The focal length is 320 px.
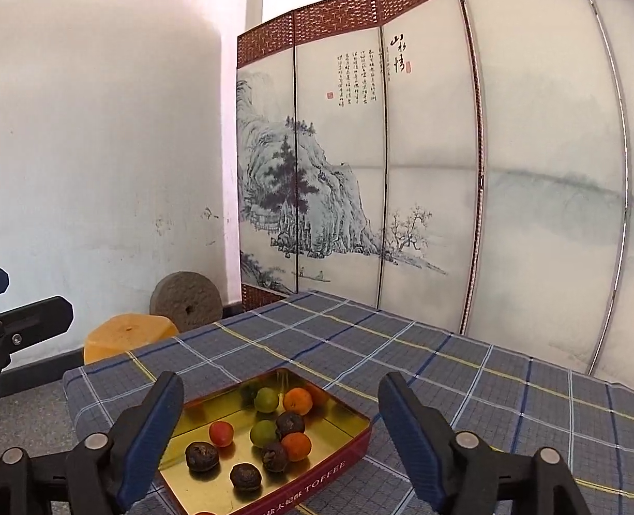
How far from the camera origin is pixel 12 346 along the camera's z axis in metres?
0.081

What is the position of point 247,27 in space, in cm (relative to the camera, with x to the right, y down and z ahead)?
(-41.7, -163.2, 177.3)

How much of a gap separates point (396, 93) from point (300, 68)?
0.583m

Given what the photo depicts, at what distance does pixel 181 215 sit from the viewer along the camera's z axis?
1.764 m

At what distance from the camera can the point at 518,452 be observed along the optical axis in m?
0.312

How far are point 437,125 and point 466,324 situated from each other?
0.690m

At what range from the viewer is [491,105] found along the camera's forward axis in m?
0.809

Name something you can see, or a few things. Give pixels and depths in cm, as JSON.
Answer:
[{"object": "orange plastic stool", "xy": [131, 337], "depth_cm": 91.2}, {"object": "round millstone", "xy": [187, 300], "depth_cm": 174.3}, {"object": "blue plaid cloth", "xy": [515, 406], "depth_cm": 41.2}]

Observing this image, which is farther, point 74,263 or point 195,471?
point 74,263

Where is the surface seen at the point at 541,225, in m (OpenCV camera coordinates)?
(0.671, -0.115, 0.775)

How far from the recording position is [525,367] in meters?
0.531

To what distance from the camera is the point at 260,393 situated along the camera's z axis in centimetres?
40.4

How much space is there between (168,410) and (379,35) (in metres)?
1.556

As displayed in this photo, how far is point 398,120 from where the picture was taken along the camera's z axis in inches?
46.76

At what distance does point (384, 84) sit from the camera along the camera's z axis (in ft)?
4.007

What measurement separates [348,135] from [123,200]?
1207 mm

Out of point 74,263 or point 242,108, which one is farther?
point 242,108

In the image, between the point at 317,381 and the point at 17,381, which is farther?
the point at 17,381
